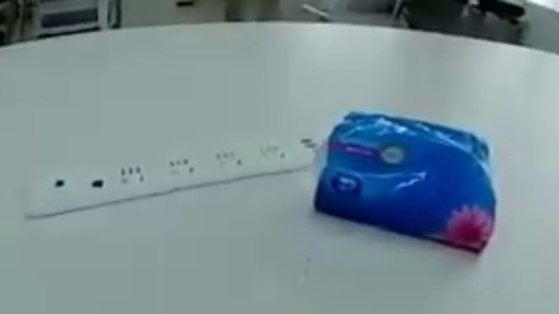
the blue tissue pack located at (x=404, y=175) long side: 5.1 inches
measured distance the power strip located at (x=68, y=191) to the blue tissue pack located at (x=404, y=175): 10.3 inches
the blue tissue pack located at (x=404, y=175) - width: 3.4 inches
